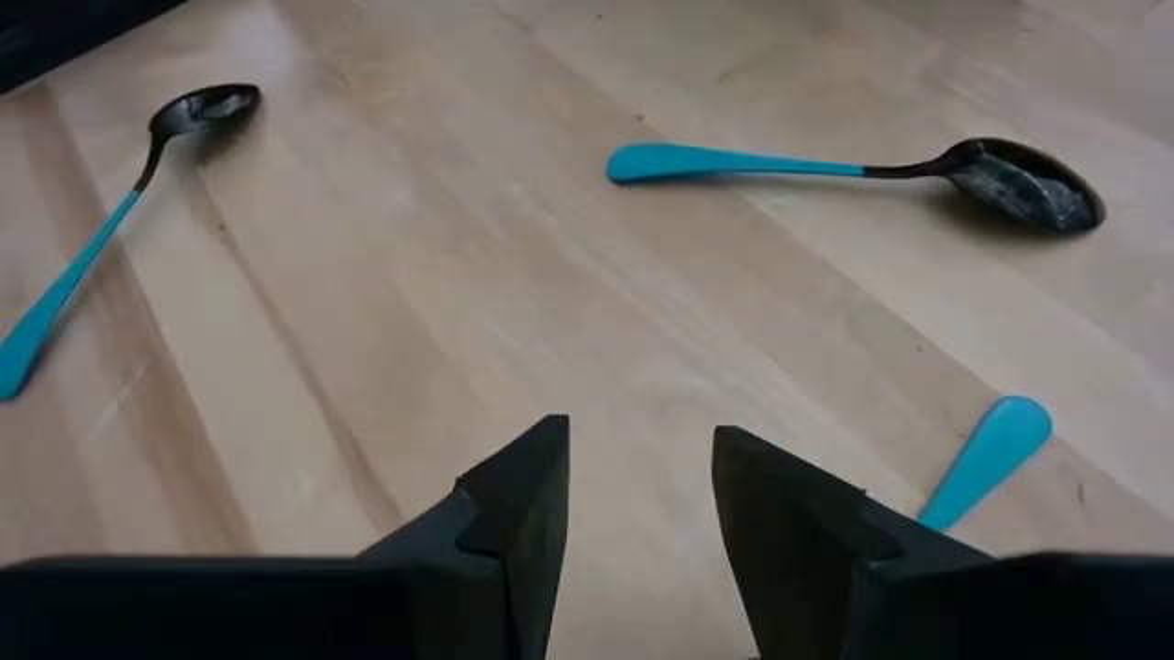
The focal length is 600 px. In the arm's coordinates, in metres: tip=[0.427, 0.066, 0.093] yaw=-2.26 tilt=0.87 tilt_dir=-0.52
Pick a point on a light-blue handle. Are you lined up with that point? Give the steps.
Light-blue handle: pixel (22, 345)
Where the gripper would land if lowered straight down: (682, 532)
Offset right in the picture ≈ -0.282 m
Offset up in the picture ≈ 0.083 m
Picture right, in the arm's axes = (cos(yaw), sin(yaw)) = (cos(-2.26), sin(-2.26)) = (-0.636, -0.772)
Picture up, in the arm's axes = (-sin(yaw), cos(yaw)) = (0.772, -0.636)
Move = offset right × picture right + offset up × picture up = -0.282 × (-0.636, -0.772) + 0.083 × (0.772, -0.636) = (0.243, 0.165) m
New position = tip + move = (0.427, 0.066) + (0.243, 0.165) = (0.670, 0.231) m
Length of the move = √(0.243² + 0.165²) = 0.294 m
Lined up (within 0.02 m)? 0.294 ≥ 0.02, so no
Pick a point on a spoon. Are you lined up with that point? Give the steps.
Spoon: pixel (217, 107)
Where the gripper would land if lowered straight down: (682, 532)
Offset right in the picture ≈ -0.230 m
Offset up in the picture ≈ 0.220 m
Picture right, in the arm's axes = (cos(yaw), sin(yaw)) = (cos(-2.26), sin(-2.26)) = (-0.636, -0.772)
Picture up, in the arm's axes = (-sin(yaw), cos(yaw)) = (0.772, -0.636)
Move = offset right × picture right + offset up × picture up = -0.230 × (-0.636, -0.772) + 0.220 × (0.772, -0.636) = (0.316, 0.038) m
New position = tip + move = (0.427, 0.066) + (0.316, 0.038) = (0.743, 0.104) m
Length of the move = √(0.316² + 0.038²) = 0.318 m
Lined up (within 0.02 m)? 0.318 ≥ 0.02, so no
